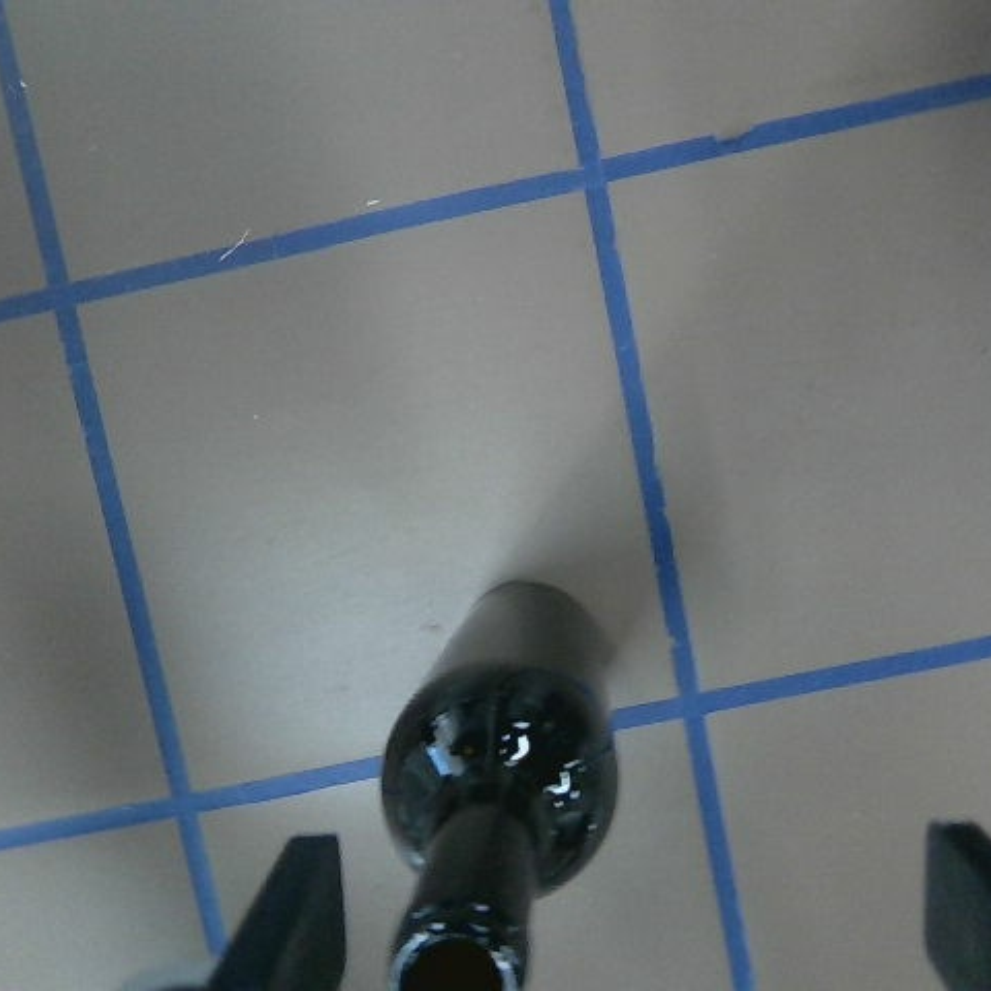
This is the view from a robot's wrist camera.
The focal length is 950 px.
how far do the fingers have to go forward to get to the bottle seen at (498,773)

100 millimetres

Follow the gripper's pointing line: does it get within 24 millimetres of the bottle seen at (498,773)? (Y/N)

N

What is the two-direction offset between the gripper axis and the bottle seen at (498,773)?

28 millimetres to the left, 27 millimetres down

